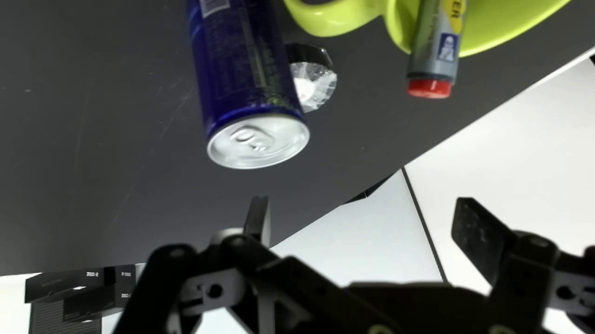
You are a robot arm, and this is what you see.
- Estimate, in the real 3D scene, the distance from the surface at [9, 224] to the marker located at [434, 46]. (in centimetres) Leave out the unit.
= 54
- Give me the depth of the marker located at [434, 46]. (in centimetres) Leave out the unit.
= 14
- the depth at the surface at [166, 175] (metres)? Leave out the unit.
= 0.42
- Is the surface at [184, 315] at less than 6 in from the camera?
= Yes
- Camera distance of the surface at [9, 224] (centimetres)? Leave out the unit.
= 44
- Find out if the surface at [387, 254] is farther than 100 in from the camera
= No
